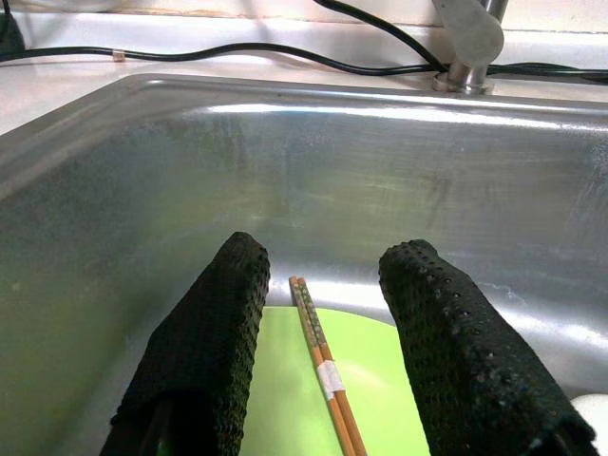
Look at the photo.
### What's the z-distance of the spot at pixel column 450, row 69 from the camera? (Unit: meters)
It's about 0.282 m away.

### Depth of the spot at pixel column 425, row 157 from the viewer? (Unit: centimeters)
Around 28.0 cm.

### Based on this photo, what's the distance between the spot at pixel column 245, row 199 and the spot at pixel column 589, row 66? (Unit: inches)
Approximately 12.0 in.

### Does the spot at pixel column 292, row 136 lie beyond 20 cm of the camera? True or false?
True

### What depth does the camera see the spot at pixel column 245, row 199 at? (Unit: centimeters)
The camera is 29.4 cm from the spot at pixel column 245, row 199.

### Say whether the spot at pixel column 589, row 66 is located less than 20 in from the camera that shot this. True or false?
True

